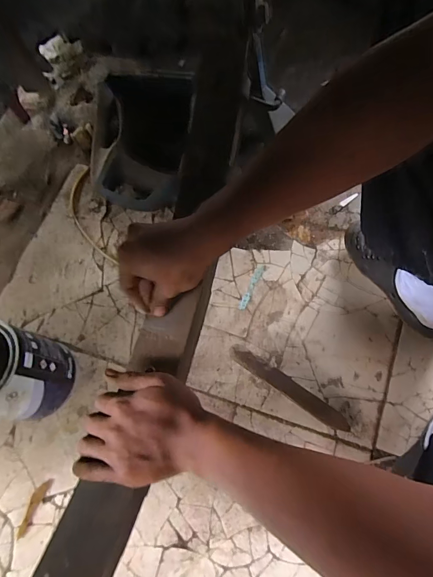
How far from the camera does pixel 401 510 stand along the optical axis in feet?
0.655

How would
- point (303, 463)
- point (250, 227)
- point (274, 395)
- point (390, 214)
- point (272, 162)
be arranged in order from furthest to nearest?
point (274, 395)
point (390, 214)
point (250, 227)
point (272, 162)
point (303, 463)

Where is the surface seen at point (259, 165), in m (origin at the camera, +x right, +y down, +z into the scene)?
(0.042, -0.108, 0.317)

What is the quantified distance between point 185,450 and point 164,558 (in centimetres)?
33.8

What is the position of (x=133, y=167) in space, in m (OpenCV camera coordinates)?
(-0.159, -0.245, 0.776)

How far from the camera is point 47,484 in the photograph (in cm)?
63.1

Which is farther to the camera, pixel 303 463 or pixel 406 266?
pixel 406 266

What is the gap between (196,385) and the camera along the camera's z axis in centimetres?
65.4

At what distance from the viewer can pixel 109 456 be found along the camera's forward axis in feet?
1.174

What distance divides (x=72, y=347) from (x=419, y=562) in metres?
0.674

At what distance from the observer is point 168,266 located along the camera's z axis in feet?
1.223

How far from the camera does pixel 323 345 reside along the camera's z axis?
622mm

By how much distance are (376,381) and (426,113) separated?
0.451 m

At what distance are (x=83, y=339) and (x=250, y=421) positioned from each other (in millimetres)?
360

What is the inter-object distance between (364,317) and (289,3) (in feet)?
2.554

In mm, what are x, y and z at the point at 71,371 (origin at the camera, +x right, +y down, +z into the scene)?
(-252, 155, 686)

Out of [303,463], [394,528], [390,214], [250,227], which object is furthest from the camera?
[390,214]

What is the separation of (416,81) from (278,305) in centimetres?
47.8

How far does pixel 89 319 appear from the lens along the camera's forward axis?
2.426 ft

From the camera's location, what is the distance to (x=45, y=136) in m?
0.878

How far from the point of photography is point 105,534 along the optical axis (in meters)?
0.343

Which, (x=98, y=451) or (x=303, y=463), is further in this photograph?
(x=98, y=451)

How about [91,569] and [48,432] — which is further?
[48,432]
